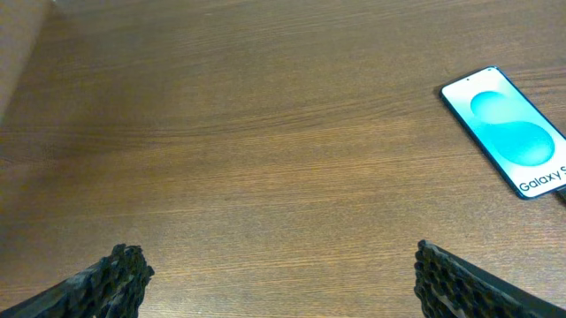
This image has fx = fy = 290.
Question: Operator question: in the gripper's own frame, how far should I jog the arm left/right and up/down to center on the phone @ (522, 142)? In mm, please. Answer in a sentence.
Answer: Aligning the claw with the phone @ (522, 142) in the gripper frame takes 263 millimeters to the right and 49 millimeters down.

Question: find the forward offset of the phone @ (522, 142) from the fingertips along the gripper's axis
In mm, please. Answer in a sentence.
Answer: Along the gripper's pointing direction, the phone @ (522, 142) lies ahead of the fingertips by 219 millimeters.

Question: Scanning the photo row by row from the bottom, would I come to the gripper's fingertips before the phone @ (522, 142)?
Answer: Yes.

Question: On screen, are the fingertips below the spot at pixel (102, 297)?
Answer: No.

